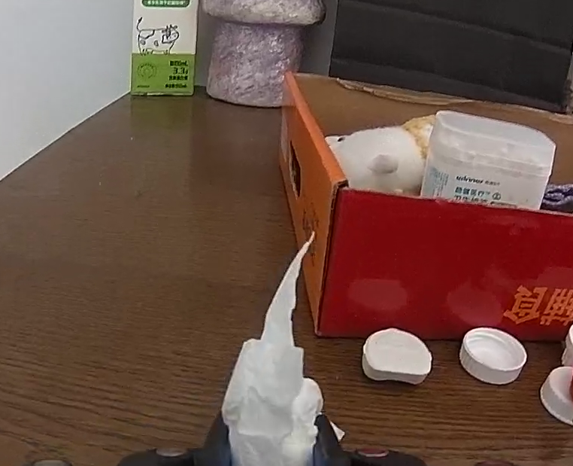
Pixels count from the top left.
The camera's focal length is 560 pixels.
The camera is separated from point (465, 415) by 20.9cm.
Comparing point (254, 413) and point (50, 9), the smaller distance from the camera belongs to point (254, 413).
Along the camera's viewing axis, point (304, 217) is 28.7cm out.
